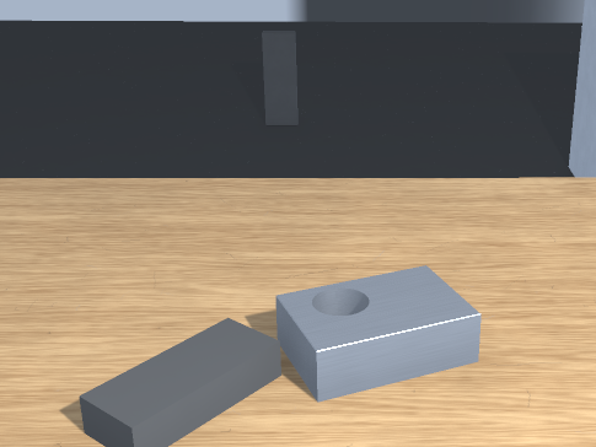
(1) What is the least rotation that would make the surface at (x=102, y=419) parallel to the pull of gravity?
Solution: about 1°
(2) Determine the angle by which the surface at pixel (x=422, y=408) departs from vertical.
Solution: about 90°
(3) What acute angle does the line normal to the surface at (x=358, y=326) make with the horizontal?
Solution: about 90°
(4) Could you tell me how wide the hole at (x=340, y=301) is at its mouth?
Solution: about 3 centimetres
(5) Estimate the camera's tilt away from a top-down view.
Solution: about 66°
